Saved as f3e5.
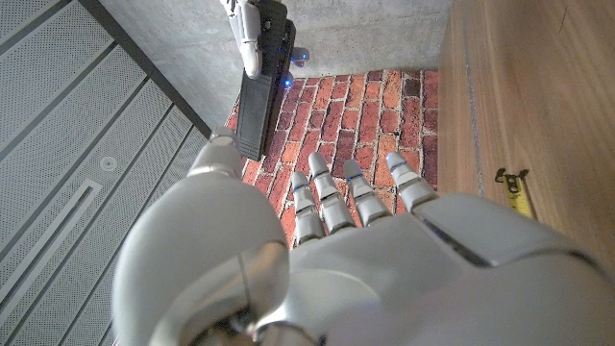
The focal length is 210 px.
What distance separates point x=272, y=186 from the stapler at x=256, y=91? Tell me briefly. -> The real-world distance between point x=272, y=186 and the stapler at x=256, y=91 is approximately 0.529 meters.
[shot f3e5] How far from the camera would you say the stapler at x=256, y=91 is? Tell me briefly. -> Looking through the camera, the stapler at x=256, y=91 is about 0.239 meters away.
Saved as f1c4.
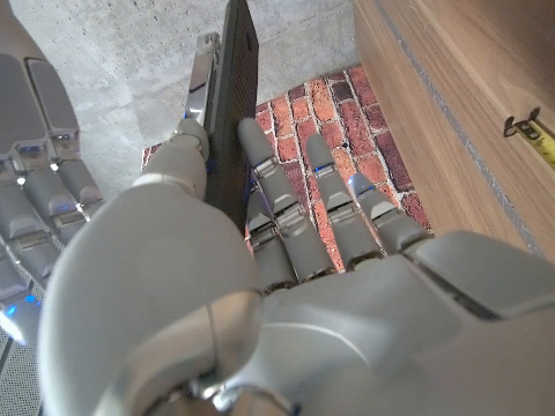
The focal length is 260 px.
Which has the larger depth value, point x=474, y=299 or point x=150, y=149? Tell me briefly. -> Of point x=474, y=299 and point x=150, y=149, the more remote from the camera is point x=150, y=149.
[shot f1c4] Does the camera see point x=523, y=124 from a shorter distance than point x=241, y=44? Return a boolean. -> False
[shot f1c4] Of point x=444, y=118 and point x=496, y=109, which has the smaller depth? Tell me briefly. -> Point x=444, y=118 and point x=496, y=109 differ in depth, and the closer of them is point x=496, y=109.
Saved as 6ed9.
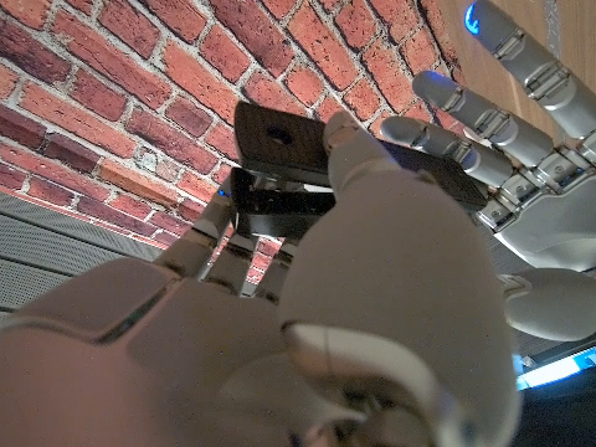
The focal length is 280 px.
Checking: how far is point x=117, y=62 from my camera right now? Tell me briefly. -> Relative to the camera, point x=117, y=62 sits at a depth of 0.480 meters.
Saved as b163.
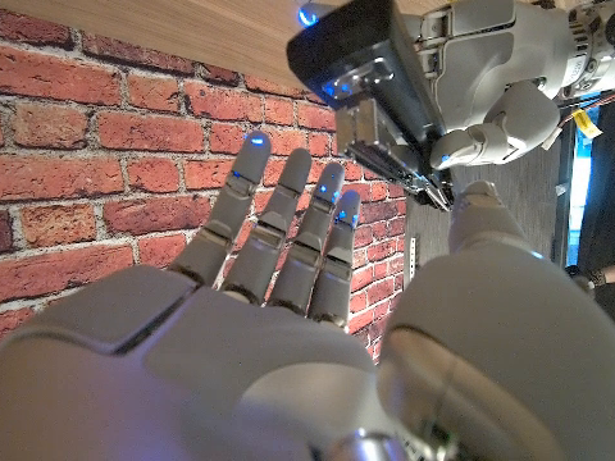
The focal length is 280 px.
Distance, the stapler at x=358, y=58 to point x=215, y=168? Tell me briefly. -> The distance separating the stapler at x=358, y=58 and point x=215, y=168 is roughly 0.564 meters.
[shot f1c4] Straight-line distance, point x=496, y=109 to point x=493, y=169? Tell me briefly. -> A straight line from point x=496, y=109 to point x=493, y=169 would be 0.065 meters long.
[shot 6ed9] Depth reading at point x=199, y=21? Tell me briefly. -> Looking through the camera, point x=199, y=21 is about 0.474 meters away.
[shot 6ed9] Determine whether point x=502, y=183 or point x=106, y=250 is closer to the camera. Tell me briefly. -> From the camera's viewpoint, the closer of point x=502, y=183 and point x=106, y=250 is point x=502, y=183.
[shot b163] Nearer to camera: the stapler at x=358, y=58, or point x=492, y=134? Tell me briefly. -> Of the stapler at x=358, y=58 and point x=492, y=134, the camera is closer to the stapler at x=358, y=58.
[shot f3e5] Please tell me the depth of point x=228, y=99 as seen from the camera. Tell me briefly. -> Looking through the camera, point x=228, y=99 is about 1.357 meters away.
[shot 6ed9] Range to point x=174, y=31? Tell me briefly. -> Point x=174, y=31 has a depth from the camera of 0.472 meters.
